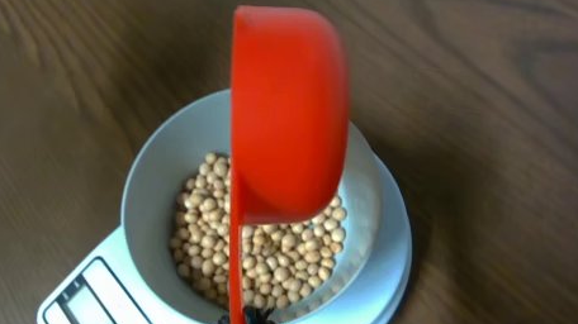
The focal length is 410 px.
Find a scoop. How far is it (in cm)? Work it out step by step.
Pixel: (289, 62)
Edges: (231, 182), (338, 183)
Span in the image = sqrt((338 - 231)^2 + (183 - 182)^2) = 107 px
Real span ≈ 2.9 cm
Distance = focal length * real span / span in the image = 410 * 2.9 / 107 = 11.1 cm
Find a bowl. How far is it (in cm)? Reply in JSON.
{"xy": [193, 136], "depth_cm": 22.1}
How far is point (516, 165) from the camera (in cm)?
25.2
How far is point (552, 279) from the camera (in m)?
0.23
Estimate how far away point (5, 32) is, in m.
0.40
